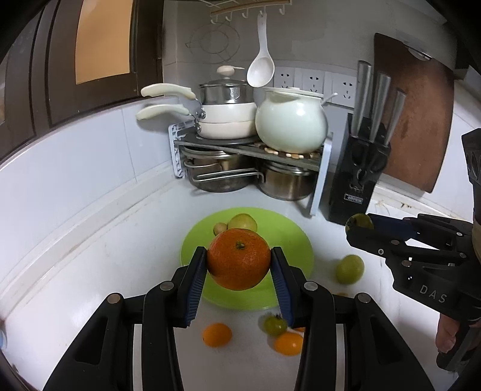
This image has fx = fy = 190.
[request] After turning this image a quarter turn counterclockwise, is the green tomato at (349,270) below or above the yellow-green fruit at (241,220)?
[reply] Above
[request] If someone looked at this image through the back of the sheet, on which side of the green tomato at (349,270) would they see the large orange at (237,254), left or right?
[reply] Right
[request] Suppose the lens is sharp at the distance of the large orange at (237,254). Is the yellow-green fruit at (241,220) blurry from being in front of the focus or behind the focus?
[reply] Behind the focus
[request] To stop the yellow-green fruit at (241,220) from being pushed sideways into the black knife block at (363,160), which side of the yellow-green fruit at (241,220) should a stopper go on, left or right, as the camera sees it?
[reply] Right
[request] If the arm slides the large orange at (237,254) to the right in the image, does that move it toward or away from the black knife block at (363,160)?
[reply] Toward
